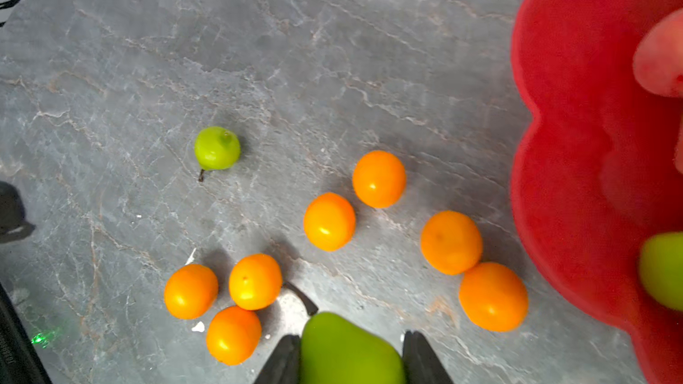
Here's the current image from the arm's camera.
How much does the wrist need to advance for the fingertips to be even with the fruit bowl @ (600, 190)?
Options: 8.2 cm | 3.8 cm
8.2 cm
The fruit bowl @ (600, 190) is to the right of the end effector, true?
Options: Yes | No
Yes
